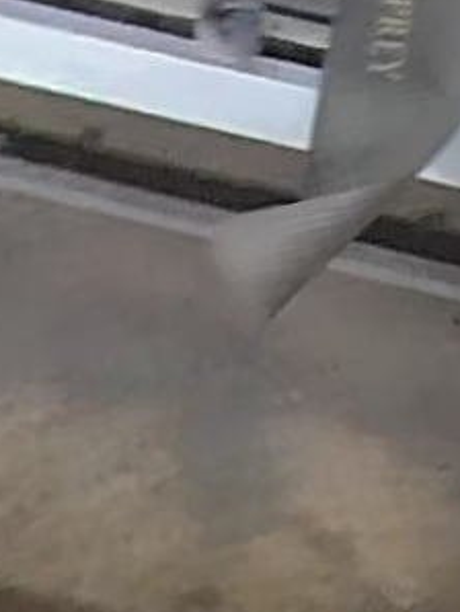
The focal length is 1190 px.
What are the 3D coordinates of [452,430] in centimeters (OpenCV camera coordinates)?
(24.9, 13.8, 133.5)

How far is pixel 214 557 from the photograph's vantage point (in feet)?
4.229

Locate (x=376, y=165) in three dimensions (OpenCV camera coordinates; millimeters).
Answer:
(76, -73, 609)

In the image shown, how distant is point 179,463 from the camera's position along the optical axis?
132.4 cm

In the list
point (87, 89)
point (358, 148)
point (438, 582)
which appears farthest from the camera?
point (438, 582)

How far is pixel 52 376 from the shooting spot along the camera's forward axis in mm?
1354

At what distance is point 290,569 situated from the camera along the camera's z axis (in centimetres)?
127.6

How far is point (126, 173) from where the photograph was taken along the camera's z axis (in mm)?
1375

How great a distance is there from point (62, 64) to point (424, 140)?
0.227m

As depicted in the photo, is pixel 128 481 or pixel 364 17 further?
pixel 128 481

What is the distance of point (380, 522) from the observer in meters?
1.297

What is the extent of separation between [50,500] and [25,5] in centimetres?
73.7

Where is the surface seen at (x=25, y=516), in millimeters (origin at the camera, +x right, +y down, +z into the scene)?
(-213, 218, 1326)

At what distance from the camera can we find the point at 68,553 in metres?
1.305

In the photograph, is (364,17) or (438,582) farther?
(438,582)

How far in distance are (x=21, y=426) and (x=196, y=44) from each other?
0.794 metres

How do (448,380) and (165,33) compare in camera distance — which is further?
(448,380)

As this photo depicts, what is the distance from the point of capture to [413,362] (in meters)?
1.341

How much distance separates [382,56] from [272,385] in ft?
2.333

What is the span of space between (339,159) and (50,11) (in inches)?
8.06

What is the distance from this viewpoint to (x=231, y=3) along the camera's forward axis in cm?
66.9

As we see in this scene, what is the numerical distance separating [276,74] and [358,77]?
4.6 cm

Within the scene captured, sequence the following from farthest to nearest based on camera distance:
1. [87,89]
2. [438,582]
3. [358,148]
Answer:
[438,582] → [87,89] → [358,148]
